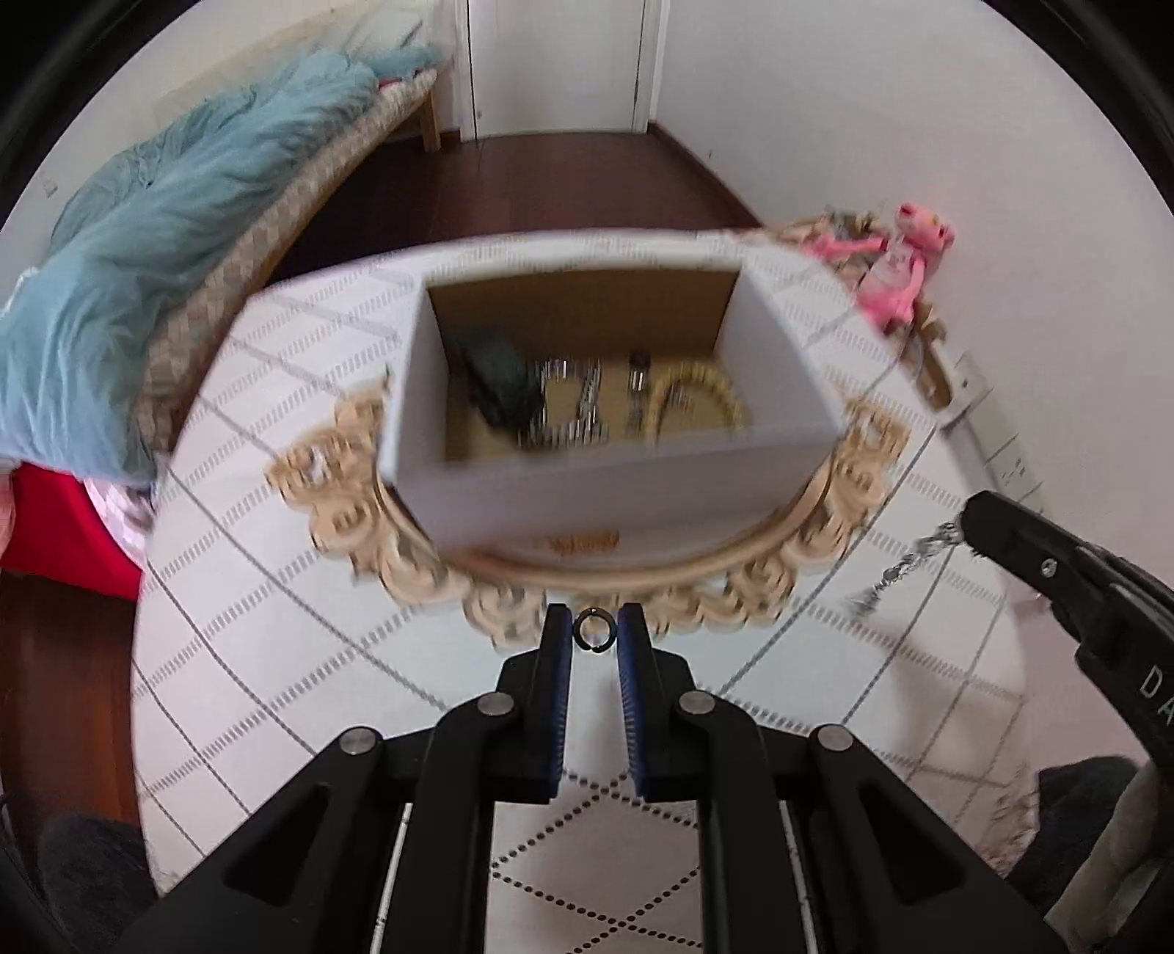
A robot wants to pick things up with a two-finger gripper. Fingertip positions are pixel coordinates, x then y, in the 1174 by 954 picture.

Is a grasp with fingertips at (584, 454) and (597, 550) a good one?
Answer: Yes

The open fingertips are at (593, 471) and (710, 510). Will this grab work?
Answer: No

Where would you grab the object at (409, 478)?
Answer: [[635, 440], [668, 547]]

